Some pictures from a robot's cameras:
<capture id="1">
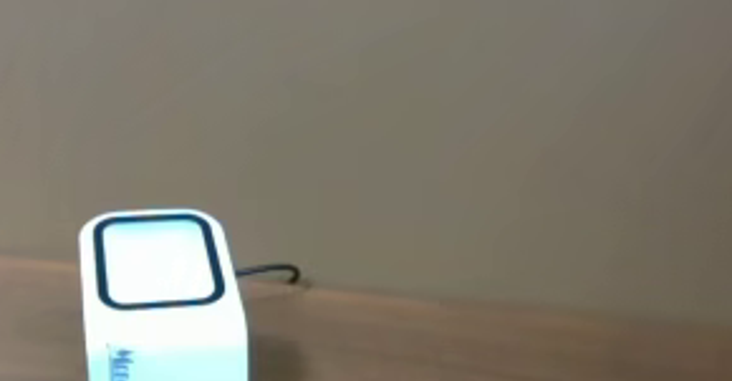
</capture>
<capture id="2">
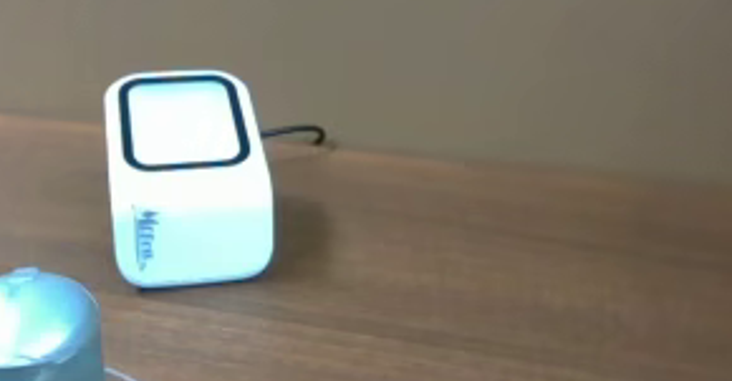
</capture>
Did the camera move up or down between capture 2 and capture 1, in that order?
Up.
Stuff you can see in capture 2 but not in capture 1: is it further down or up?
Down.
